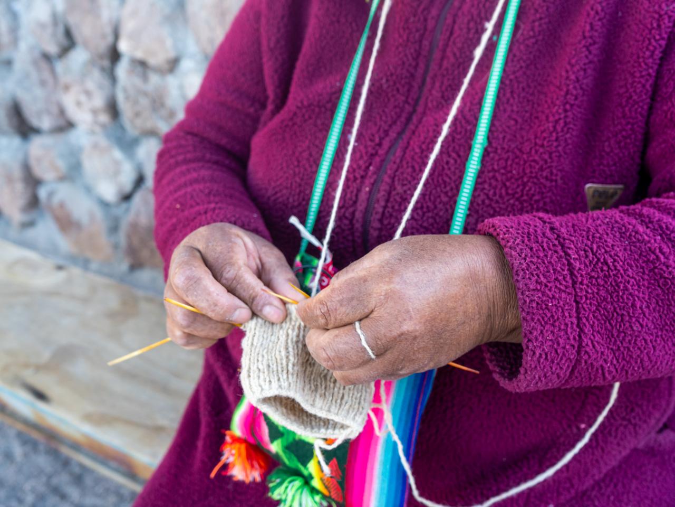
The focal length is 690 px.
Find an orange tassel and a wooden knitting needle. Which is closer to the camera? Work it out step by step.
Orange tassel: at (241, 460), depth ~ 59.2 cm
Wooden knitting needle: at (307, 296), depth ~ 52.4 cm
Comparison: 52.4 < 59.2
Closer to the camera: wooden knitting needle
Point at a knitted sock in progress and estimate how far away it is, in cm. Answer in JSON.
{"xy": [298, 383], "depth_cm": 48.2}
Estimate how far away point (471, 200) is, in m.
0.532
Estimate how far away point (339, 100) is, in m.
0.592
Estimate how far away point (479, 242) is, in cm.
45.6
